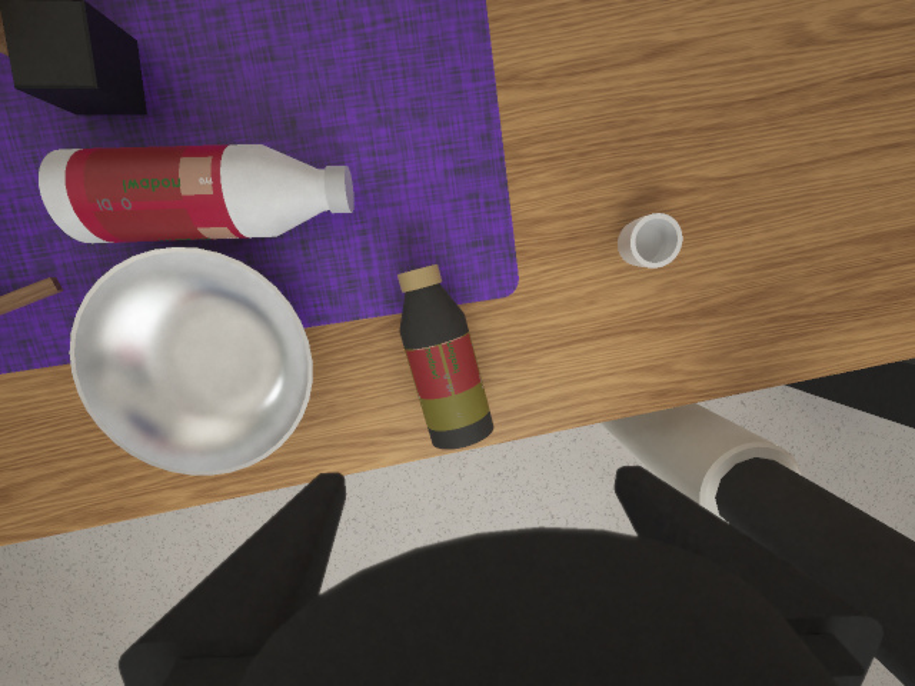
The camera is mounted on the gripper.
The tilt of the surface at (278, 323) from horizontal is 35 degrees.
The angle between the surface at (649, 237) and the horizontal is 0 degrees.
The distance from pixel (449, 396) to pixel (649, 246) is 0.19m.
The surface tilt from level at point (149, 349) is 29 degrees.
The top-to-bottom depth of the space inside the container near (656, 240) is 0.02m.
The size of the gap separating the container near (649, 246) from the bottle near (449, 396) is 0.13m.
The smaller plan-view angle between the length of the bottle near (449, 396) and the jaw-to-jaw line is 76 degrees.
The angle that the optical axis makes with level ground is 79 degrees.
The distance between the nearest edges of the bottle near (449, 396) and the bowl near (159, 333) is 0.06m.
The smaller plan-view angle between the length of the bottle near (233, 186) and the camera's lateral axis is 2 degrees.
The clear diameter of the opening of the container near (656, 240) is 0.03m.
